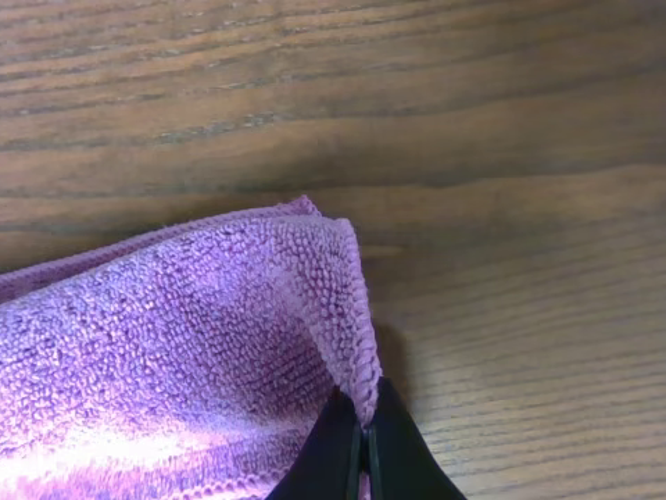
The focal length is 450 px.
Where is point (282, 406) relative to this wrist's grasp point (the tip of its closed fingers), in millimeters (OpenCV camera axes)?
(-20, 12, 40)

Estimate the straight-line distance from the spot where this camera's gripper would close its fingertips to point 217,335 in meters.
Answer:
0.056

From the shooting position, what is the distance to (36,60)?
6.74 inches

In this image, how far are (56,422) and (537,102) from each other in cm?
18.5

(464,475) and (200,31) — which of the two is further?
(200,31)

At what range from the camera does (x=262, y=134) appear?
160 millimetres

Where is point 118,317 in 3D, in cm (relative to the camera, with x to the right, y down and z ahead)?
(-6.3, 2.0, 13.6)

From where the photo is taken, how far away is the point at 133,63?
0.167m

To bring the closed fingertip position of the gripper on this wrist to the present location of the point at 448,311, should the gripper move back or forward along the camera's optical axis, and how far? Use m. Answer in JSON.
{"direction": "forward", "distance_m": 0.055}

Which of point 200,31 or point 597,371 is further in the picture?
point 200,31

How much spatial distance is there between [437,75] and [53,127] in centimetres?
14.0

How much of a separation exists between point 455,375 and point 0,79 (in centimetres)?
19.6

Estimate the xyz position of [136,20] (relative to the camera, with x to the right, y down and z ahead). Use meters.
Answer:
(-0.072, -0.085, 0.168)

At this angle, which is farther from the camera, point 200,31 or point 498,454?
point 200,31

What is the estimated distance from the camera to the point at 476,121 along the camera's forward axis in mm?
153

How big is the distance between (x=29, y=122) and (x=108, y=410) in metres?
0.109

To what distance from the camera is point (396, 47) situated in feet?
0.517

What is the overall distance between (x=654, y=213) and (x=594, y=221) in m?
0.020

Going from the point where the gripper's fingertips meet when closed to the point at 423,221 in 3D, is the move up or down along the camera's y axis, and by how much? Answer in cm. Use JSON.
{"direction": "up", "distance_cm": 4.4}

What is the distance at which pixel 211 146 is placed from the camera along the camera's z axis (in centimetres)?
16.2

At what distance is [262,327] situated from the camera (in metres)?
0.131

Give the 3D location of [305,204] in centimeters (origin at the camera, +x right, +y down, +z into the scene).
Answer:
(-0.9, -1.5, 15.4)

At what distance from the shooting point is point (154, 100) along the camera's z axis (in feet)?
0.542

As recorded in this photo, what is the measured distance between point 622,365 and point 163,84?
18.6 centimetres

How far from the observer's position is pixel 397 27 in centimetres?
15.8
